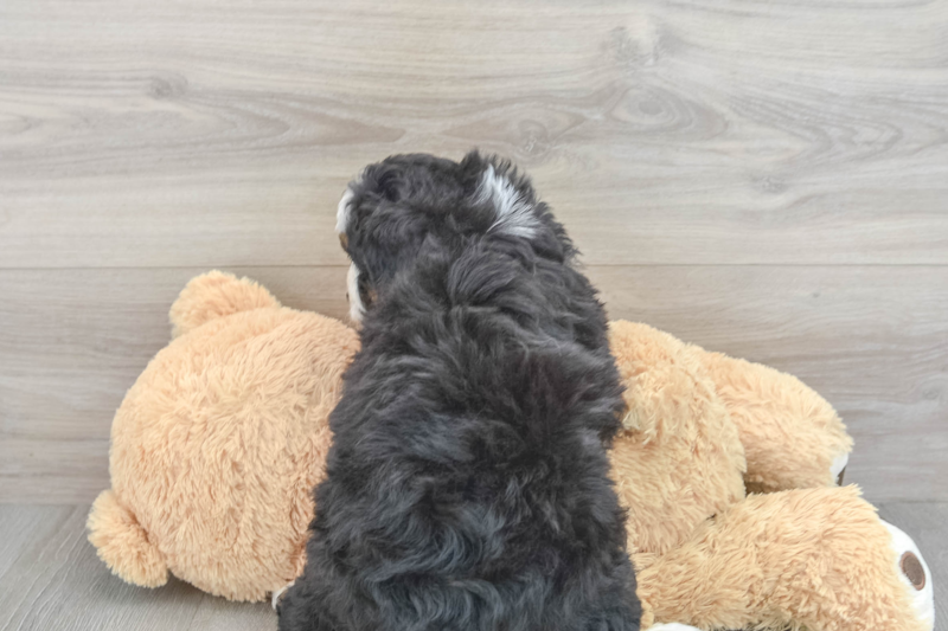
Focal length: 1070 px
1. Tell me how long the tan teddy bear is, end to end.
around 580 millimetres
